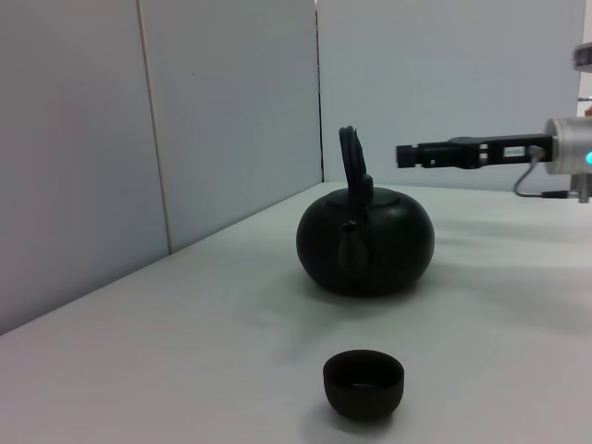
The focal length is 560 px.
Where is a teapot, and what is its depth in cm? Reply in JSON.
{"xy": [365, 242], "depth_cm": 48.5}
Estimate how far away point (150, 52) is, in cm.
63.3
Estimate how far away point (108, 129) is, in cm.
59.7
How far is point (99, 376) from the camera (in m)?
0.431
